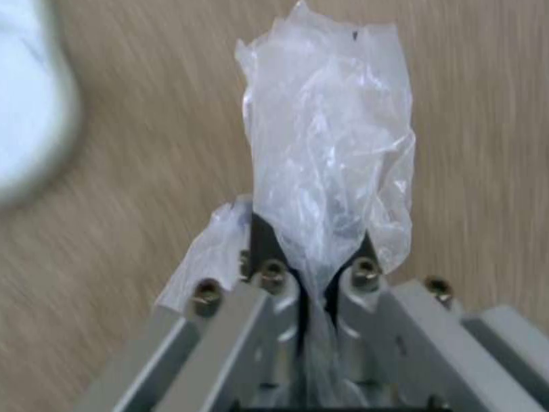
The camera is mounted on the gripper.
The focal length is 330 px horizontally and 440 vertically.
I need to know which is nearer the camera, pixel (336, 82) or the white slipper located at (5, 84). pixel (336, 82)
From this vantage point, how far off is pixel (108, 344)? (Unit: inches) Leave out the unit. 6.3
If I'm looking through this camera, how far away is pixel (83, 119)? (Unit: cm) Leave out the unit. 20.3
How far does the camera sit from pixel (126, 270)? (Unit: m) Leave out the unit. 0.169
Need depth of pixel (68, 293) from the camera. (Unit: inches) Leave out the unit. 6.7
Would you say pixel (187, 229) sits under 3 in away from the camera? No
